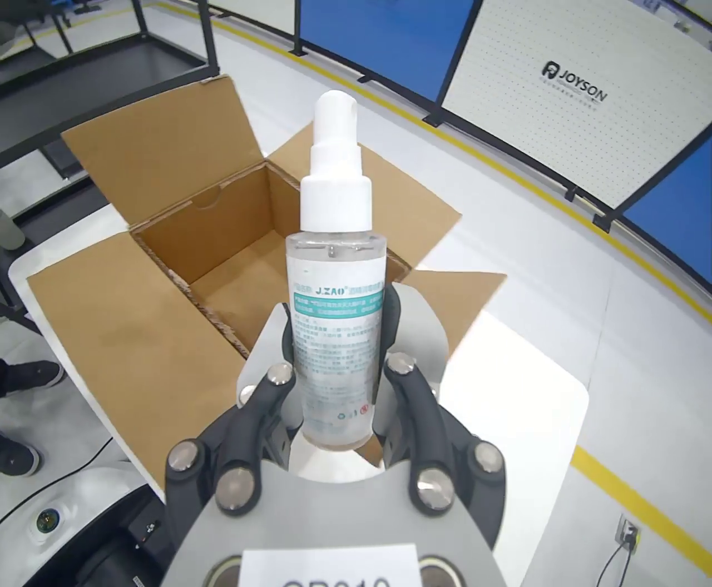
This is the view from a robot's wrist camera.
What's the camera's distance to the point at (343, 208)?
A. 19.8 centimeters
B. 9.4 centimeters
B.

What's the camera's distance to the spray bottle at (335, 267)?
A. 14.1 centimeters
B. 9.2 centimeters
B.

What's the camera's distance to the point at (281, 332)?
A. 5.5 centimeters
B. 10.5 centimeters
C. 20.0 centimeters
B.

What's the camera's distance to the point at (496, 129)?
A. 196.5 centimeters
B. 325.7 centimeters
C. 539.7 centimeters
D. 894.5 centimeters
A.

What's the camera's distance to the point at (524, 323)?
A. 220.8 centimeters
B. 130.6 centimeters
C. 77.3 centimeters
B.

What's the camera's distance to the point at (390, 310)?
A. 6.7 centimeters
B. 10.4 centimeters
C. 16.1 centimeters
B.

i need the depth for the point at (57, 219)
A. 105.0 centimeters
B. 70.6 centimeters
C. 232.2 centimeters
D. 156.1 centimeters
B.

